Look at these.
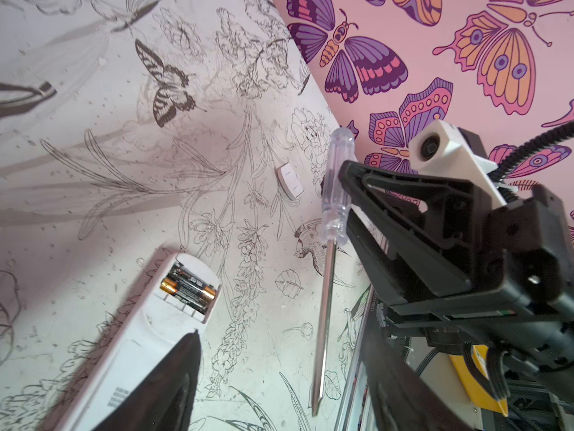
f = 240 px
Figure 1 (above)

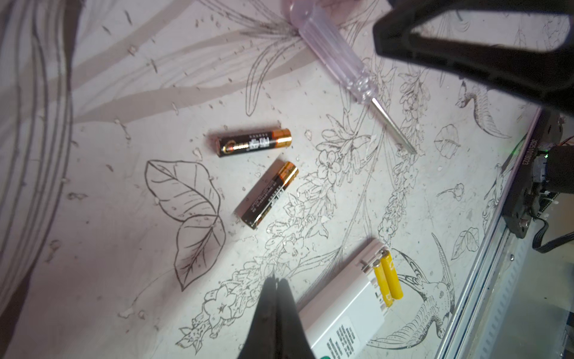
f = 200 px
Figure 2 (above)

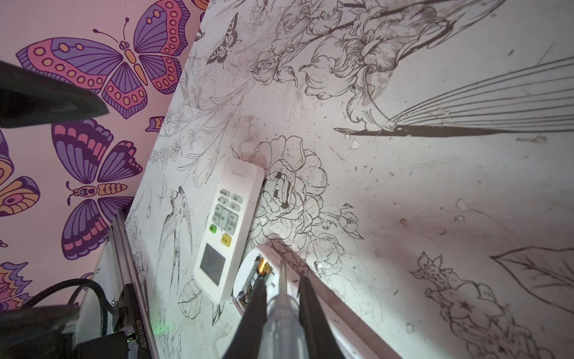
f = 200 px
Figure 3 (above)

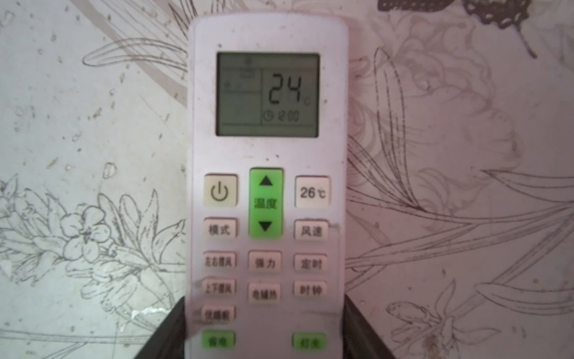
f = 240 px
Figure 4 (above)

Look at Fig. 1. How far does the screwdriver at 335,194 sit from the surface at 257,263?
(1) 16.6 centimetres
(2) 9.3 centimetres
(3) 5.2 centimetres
1

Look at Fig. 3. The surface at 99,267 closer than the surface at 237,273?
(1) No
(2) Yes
1

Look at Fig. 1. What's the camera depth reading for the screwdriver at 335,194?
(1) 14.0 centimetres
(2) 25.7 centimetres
1

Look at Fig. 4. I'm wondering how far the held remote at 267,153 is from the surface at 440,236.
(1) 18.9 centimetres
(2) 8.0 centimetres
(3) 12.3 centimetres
2

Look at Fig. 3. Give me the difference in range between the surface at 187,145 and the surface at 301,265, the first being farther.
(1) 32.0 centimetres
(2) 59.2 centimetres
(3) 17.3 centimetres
3

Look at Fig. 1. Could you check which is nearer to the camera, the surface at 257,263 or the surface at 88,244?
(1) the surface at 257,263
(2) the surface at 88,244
2

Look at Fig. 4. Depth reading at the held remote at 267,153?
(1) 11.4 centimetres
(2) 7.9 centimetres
2

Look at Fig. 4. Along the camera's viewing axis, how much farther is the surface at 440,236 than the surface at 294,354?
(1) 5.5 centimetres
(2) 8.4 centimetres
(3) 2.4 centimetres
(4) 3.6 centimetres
3

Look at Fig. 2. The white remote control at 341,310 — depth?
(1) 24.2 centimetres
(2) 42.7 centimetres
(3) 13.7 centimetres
3

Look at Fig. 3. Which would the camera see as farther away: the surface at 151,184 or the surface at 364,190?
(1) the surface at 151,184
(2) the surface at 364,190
1

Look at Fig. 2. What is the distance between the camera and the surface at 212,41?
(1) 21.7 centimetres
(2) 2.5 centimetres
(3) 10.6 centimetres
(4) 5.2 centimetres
3

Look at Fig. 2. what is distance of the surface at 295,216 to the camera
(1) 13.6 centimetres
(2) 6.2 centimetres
1

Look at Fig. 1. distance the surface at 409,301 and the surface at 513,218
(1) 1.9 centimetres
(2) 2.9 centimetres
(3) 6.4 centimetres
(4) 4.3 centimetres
3

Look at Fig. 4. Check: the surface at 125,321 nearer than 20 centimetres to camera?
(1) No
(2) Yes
2

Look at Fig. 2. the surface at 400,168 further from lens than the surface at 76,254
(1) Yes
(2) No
1

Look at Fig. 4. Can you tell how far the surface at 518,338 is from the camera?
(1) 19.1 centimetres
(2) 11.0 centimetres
2

